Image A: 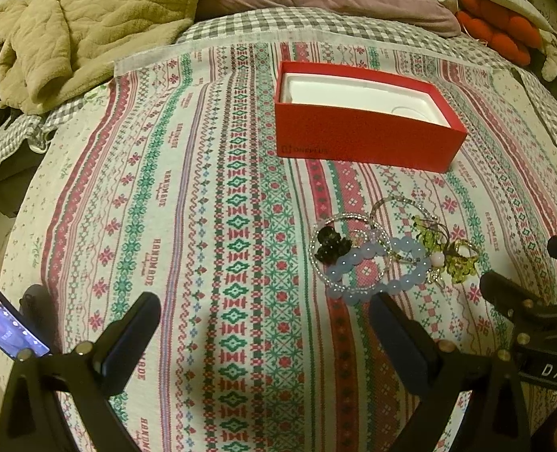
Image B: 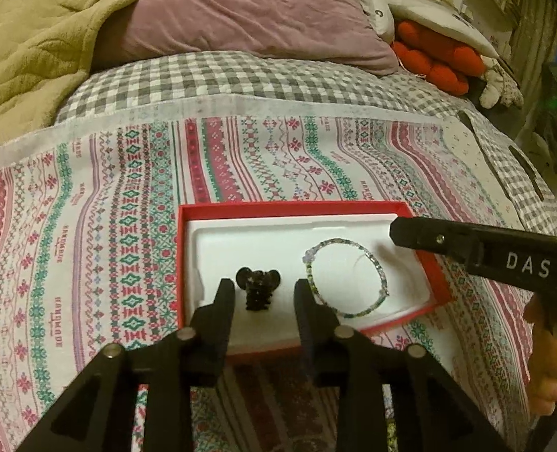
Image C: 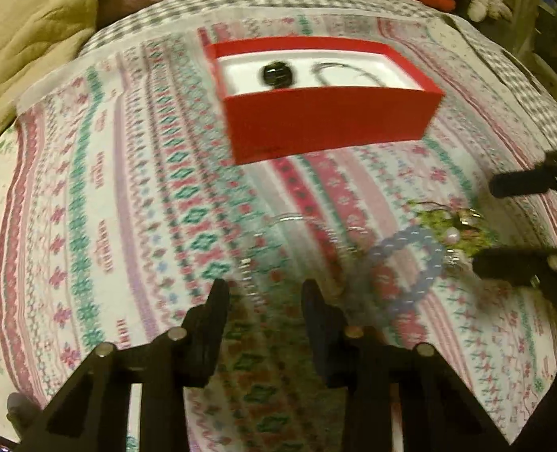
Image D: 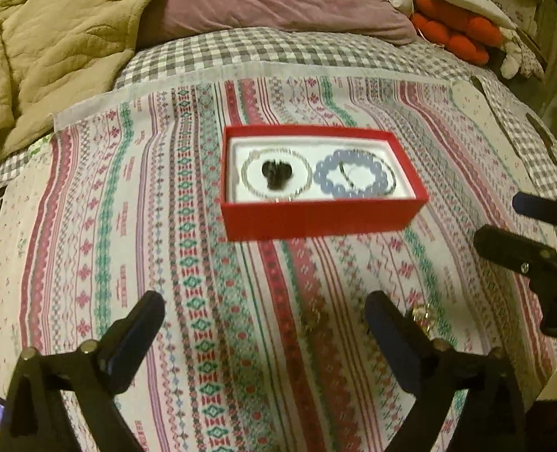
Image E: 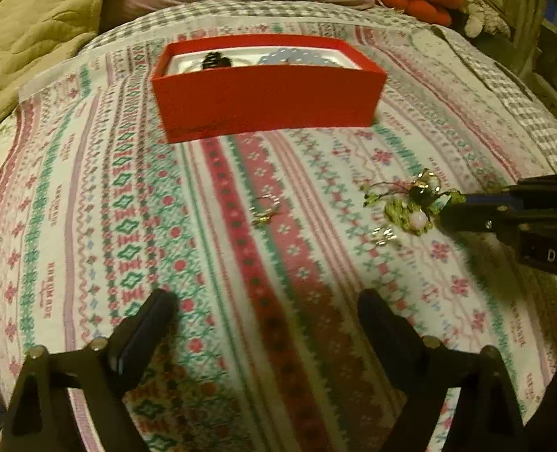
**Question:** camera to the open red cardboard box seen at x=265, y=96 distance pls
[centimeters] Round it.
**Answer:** 16

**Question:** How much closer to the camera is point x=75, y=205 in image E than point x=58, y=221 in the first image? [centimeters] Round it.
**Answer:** 7

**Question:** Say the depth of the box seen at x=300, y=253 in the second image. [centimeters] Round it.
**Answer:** 17

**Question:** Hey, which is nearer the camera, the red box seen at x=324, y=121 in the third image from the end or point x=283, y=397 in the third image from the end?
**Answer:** point x=283, y=397 in the third image from the end

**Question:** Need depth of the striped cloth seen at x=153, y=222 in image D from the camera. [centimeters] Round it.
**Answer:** 22

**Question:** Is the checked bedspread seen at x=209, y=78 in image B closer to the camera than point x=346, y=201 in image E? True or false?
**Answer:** False.

